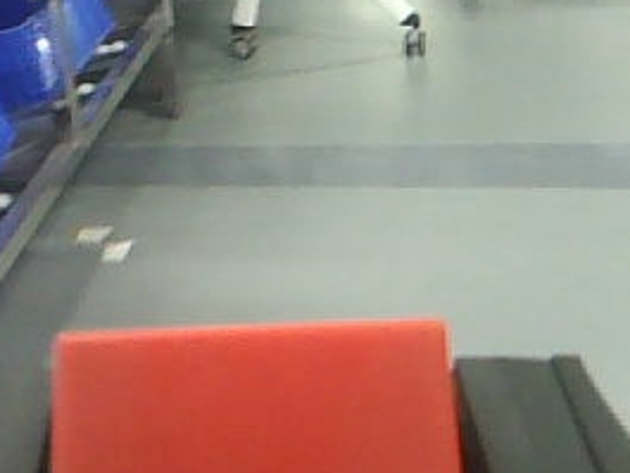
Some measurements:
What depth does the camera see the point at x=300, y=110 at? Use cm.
268.3 centimetres
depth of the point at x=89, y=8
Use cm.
235.9 centimetres
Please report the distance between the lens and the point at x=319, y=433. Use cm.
9.1 centimetres
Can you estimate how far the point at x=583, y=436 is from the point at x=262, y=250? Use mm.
2076 millimetres
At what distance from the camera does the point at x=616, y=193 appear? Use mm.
2250 millimetres
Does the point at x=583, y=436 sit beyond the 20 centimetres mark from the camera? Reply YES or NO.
NO
